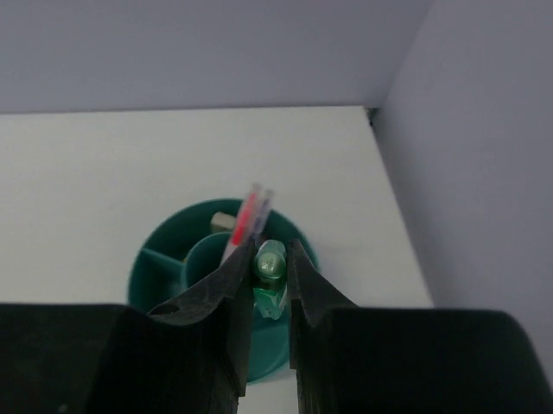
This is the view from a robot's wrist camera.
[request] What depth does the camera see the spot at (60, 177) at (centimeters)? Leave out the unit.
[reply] 38.8
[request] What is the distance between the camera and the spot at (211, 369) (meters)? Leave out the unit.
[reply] 0.060
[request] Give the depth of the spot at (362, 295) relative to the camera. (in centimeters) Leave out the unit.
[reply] 36.5
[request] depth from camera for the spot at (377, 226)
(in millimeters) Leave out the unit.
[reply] 409
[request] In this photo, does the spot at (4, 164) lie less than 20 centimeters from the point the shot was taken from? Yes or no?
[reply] No.
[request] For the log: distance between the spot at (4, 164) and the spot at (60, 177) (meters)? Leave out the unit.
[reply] 0.065
